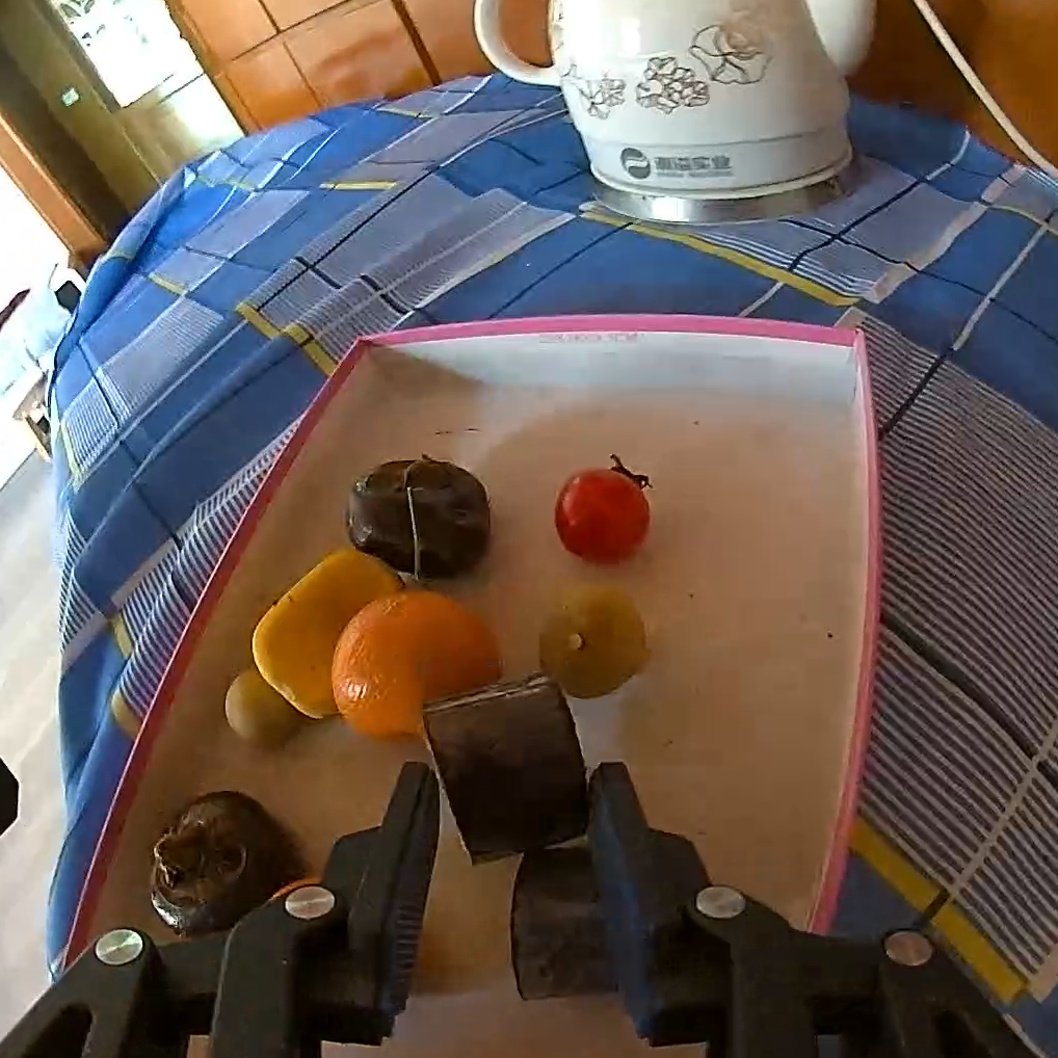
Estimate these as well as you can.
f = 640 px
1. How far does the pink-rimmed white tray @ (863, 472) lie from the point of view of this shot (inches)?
~5.6in
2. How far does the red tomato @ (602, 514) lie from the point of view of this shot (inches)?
~6.5in
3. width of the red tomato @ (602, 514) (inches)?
~1.0in
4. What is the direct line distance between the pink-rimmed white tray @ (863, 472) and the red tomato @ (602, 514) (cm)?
~7.0cm
